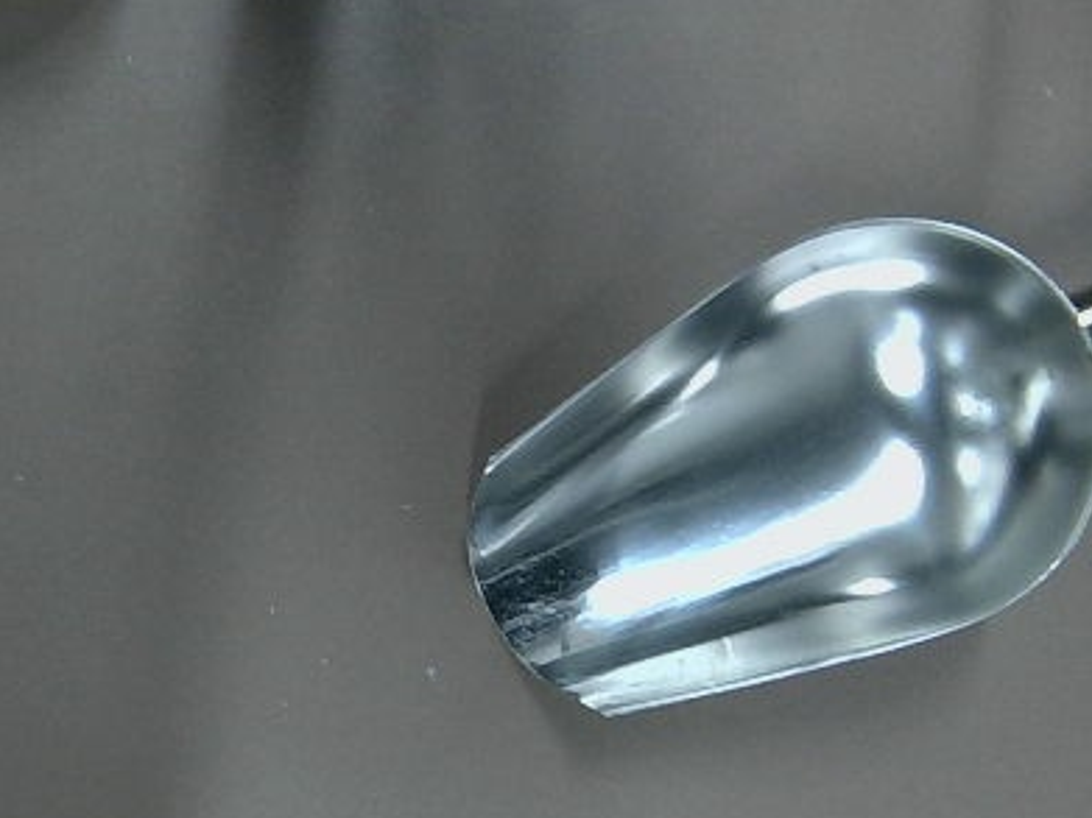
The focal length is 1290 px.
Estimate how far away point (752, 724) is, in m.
0.336
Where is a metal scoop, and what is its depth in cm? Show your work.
Position in the image: (842, 462)
Opposite edges: (820, 235), (920, 639)
Apparent size = √((920 - 820)² + (639 - 235)²) = 416 px
Real size ≈ 10.0 cm
Depth = focal length · real size / apparent size = 1290 · 10.0 / 416 = 31.0 cm
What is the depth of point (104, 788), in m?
0.328
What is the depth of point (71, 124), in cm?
33.3
